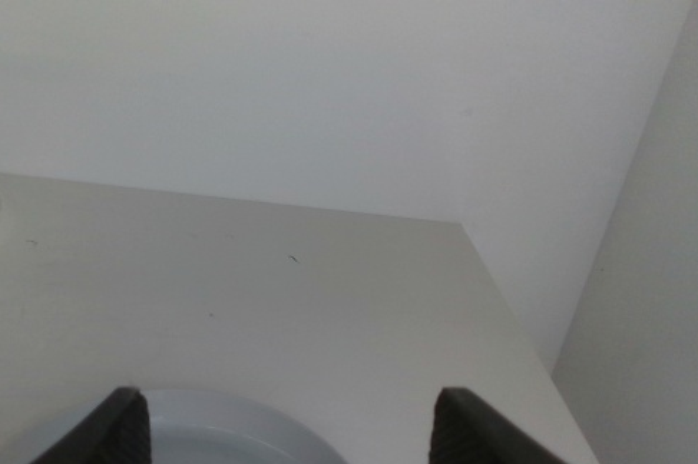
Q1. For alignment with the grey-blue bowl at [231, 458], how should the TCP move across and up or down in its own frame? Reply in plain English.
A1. Aligning the claw with the grey-blue bowl at [231, 458] in the gripper's own frame takes 2.3 centimetres to the left and 14.2 centimetres down.

